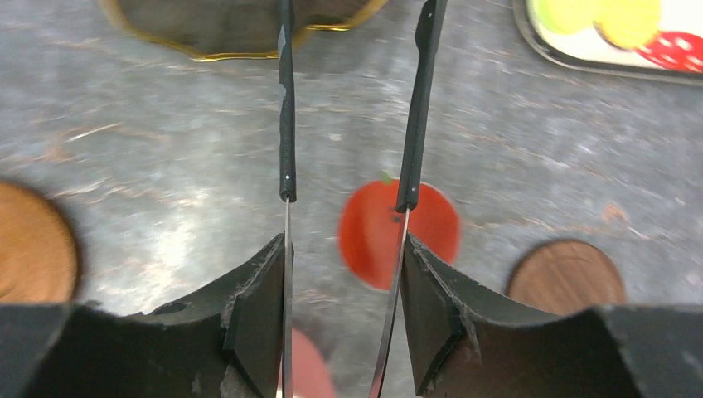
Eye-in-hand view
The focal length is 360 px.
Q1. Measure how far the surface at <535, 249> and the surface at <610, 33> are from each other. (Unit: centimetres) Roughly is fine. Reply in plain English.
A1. From the surface at <535, 249> to the surface at <610, 33> it is 16 centimetres.

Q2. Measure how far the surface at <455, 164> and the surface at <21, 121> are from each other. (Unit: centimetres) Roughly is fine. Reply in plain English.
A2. From the surface at <455, 164> to the surface at <21, 121> it is 29 centimetres.

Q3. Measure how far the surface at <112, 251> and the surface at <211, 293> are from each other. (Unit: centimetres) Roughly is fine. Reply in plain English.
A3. From the surface at <112, 251> to the surface at <211, 293> it is 19 centimetres.

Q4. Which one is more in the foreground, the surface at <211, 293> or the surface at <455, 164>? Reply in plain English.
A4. Between the surface at <211, 293> and the surface at <455, 164>, the one that comes first in depth is the surface at <211, 293>.

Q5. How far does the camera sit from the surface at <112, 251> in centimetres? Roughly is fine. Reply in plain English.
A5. The camera is separated from the surface at <112, 251> by 23 centimetres.

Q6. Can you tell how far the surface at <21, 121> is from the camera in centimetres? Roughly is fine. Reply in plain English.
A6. The surface at <21, 121> lies at roughly 23 centimetres from the camera.

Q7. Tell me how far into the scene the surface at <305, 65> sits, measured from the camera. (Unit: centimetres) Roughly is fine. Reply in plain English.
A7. The distance between the lens and the surface at <305, 65> is 24 centimetres.

